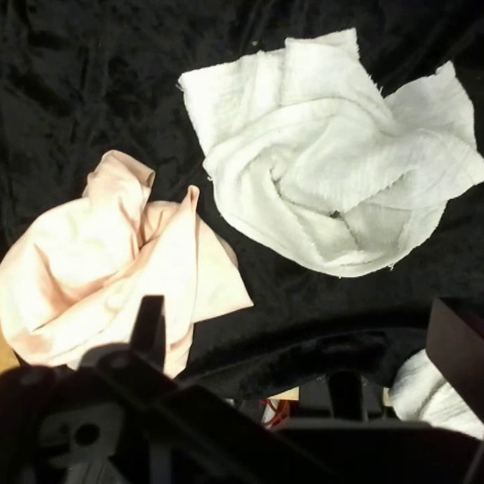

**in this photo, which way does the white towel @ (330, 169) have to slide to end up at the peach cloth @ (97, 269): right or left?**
Left.

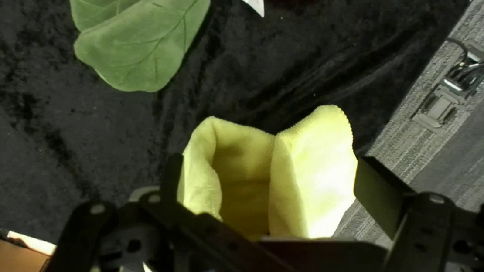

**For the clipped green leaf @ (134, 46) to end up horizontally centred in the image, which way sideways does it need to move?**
Right.

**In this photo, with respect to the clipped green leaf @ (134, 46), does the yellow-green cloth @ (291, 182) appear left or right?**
Right.

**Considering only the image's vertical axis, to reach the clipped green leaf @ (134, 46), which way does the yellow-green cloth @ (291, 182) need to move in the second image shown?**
Up.

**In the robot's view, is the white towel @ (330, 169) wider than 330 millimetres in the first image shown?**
No.

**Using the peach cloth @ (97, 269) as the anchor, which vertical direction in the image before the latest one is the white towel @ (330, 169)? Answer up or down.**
Up.

